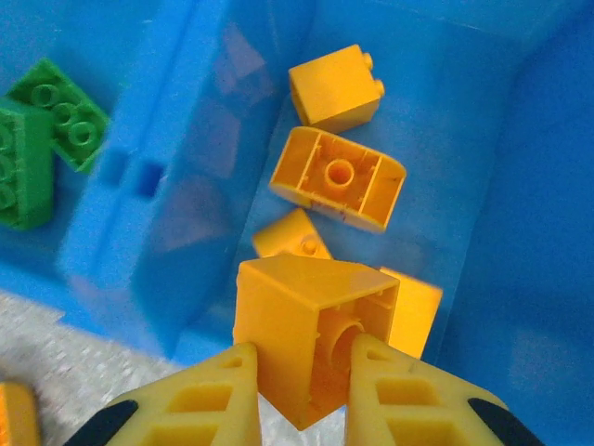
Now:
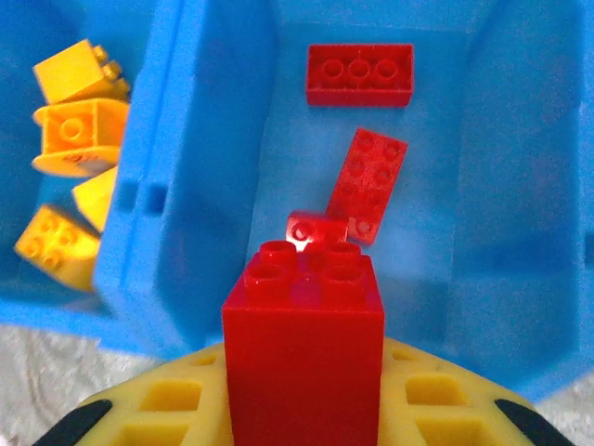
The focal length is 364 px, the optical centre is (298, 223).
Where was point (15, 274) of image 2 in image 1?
[220, 298]
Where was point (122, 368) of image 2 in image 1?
[334, 427]
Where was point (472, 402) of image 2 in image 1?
on the gripper
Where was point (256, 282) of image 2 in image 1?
moved
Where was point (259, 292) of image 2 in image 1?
moved
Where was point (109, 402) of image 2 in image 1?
on the gripper
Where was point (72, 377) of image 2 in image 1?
[274, 427]
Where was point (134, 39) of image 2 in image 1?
[383, 39]
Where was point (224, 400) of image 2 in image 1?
on the gripper
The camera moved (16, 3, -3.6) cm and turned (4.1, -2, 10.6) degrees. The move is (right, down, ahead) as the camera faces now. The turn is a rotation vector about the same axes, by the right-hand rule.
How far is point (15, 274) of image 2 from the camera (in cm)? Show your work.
In image 1: (220, 298)
Lens distortion: small
With the camera's turn undone = (220, 298) rotated by (-4.1, 2, -10.6) degrees = (249, 337)
Shift in x = 249 − 15 = 234 px
Pixels from centre = 249 − 298 = -49 px
Depth = (focal length × move right − pixels from centre × move ahead) / shift = (364 × 16 − (-49) × (-3.6)) / 234 = (5824 − 176.4) / 234 = 5647.6 / 234 = 24.1 cm
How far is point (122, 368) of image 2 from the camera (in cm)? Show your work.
In image 1: (334, 427)
Lens distortion: small
With the camera's turn undone = (334, 427) rotated by (-4.1, 2, -10.6) degrees = (390, 452)
Shift in x = 390 − 122 = 268 px
Pixels from centre = 390 − 298 = 92 px
Depth = (focal length × move right − pixels from centre × move ahead) / shift = (364 × 16 − 92 × (-3.6)) / 268 = (5824 − (-331.2)) / 268 = 6155.2 / 268 = 23.0 cm
